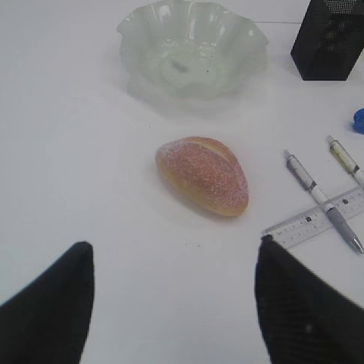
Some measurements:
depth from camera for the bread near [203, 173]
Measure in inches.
Around 14.7 inches.

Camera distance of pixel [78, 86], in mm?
Looks like 516 millimetres.

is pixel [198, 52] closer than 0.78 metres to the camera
yes

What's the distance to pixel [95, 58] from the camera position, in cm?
I'd say 55.6 centimetres.

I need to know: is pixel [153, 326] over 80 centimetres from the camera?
no

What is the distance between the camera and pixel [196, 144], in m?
Its depth is about 0.394 metres.

